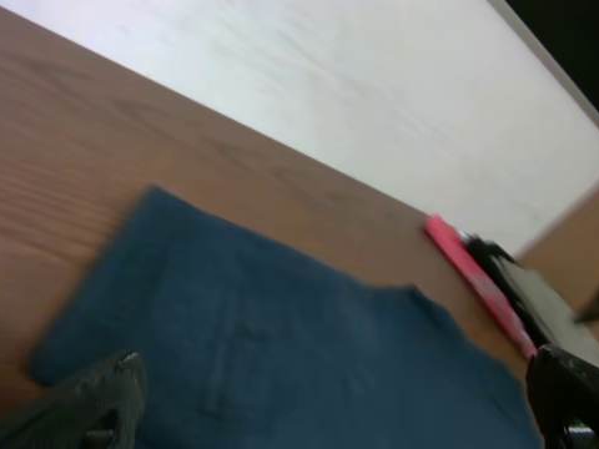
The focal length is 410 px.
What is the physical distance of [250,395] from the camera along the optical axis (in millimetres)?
270

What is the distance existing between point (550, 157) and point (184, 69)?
751 millimetres

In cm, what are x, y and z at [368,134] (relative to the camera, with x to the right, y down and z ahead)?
(12.0, -15.5, 68.6)

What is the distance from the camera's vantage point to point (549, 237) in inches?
39.30

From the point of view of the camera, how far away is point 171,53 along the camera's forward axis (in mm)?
539

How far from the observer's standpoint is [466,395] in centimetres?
42.7

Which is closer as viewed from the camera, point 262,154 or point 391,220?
point 262,154

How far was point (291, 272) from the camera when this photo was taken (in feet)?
1.288

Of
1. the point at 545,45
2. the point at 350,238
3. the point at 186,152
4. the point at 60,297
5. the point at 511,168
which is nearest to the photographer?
the point at 60,297

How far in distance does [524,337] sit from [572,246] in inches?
17.79

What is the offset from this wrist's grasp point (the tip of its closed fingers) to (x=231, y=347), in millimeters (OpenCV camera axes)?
(-55, 53, 198)

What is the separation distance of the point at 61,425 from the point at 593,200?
1.165m

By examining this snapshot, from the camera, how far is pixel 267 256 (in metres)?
0.389

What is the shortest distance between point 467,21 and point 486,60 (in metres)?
0.081

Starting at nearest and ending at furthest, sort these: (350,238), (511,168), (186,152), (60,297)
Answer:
(60,297), (186,152), (350,238), (511,168)

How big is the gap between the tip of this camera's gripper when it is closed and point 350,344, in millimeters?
288

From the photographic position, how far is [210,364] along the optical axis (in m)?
0.273

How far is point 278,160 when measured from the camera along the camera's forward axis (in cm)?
61.3

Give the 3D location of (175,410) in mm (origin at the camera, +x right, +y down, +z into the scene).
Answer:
(-70, 106, 237)

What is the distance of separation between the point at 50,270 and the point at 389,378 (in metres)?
0.287

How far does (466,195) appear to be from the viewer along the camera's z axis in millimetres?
845

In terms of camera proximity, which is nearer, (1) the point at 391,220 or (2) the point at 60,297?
(2) the point at 60,297

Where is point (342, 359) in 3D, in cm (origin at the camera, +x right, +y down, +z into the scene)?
(3.8, 11.8, 35.0)

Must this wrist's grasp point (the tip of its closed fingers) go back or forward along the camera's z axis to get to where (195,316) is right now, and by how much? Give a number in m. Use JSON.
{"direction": "forward", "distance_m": 0.202}

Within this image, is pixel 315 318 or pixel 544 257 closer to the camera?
pixel 315 318

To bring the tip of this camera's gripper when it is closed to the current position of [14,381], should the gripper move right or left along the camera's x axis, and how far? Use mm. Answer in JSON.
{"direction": "left", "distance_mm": 154}

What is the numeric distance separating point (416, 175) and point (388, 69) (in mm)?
233
